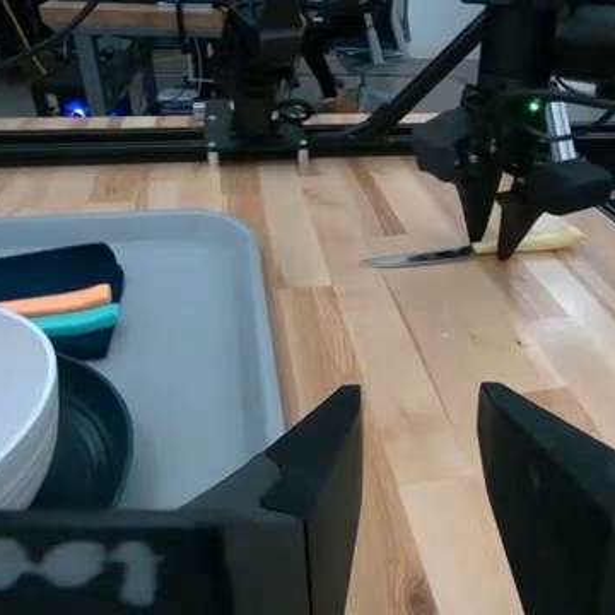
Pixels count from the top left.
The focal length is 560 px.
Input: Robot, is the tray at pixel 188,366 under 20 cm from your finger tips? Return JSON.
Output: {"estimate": false}
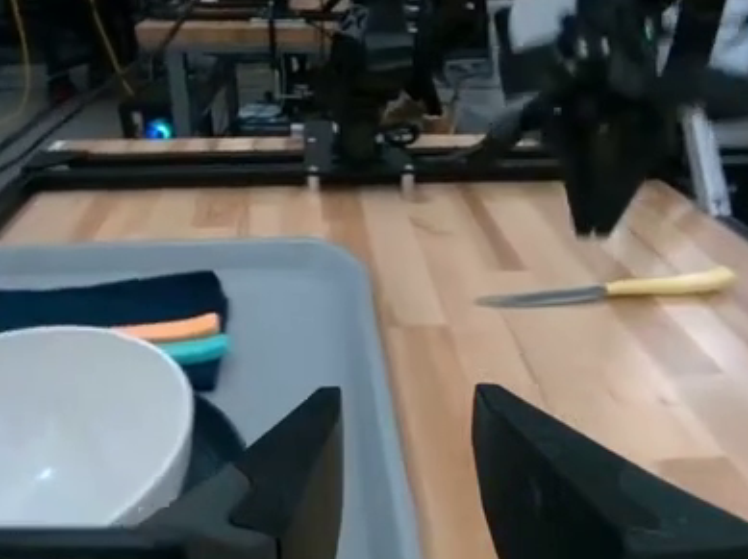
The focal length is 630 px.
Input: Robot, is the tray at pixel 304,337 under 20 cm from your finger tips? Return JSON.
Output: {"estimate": false}
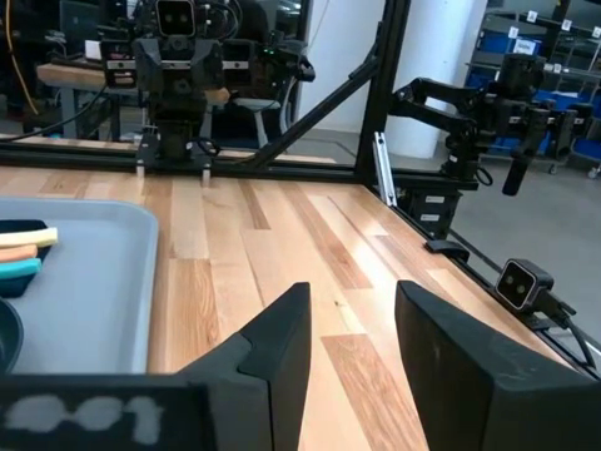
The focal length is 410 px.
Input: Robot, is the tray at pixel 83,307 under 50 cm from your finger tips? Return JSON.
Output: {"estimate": true}
